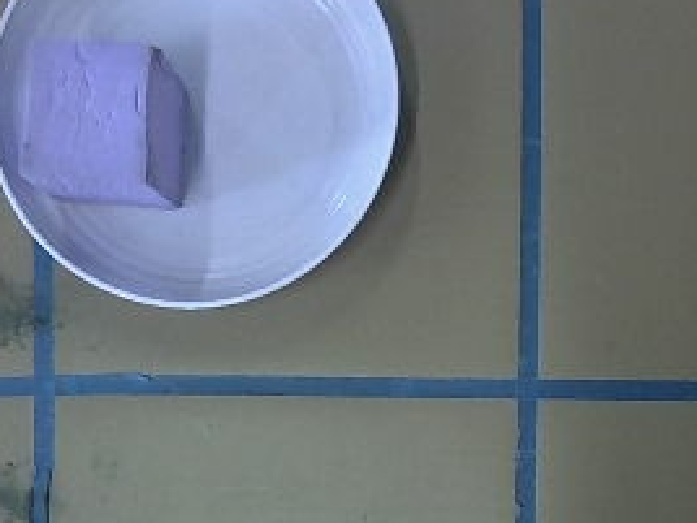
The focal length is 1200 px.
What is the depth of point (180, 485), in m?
0.597
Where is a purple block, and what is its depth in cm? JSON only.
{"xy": [105, 100], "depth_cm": 53.5}
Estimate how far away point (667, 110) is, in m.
0.591
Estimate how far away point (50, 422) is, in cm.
59.9
